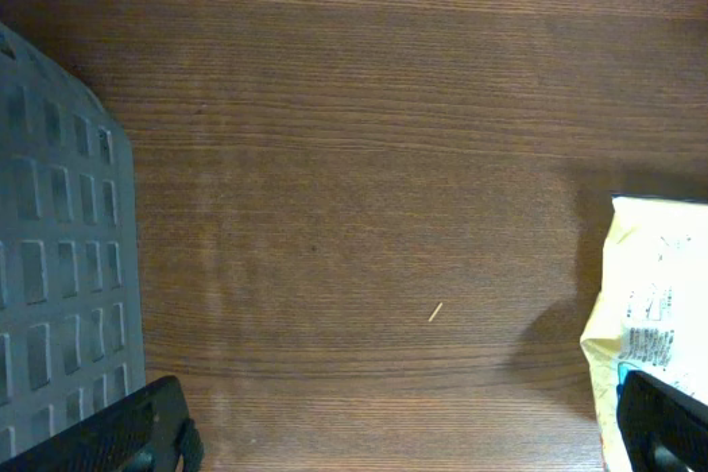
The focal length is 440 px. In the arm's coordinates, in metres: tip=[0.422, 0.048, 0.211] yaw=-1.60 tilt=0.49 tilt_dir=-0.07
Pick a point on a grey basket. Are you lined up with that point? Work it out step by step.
Grey basket: at (58, 344)
Going straight down, the gripper lands at: (396, 300)
Gap right in the picture: about -0.158 m
Gap up in the picture: about -0.013 m
Picture right, in the arm's axes = (cos(yaw), sin(yaw)) = (cos(-1.60), sin(-1.60)) = (-0.029, -1.000)
Picture up, in the arm's axes = (-sin(yaw), cos(yaw)) = (1.000, -0.029)
Move = gap right * picture right + gap up * picture up = -0.158 * (-0.029, -1.000) + (-0.013) * (1.000, -0.029) = (-0.008, 0.158) m
Target = tip + move = (0.422, 0.048) + (-0.008, 0.158) = (0.414, 0.206) m
Length of the move = sqrt((-0.008)^2 + 0.158^2) = 0.158 m
Lined up (within 0.02 m)? 0.158 >= 0.02, so no
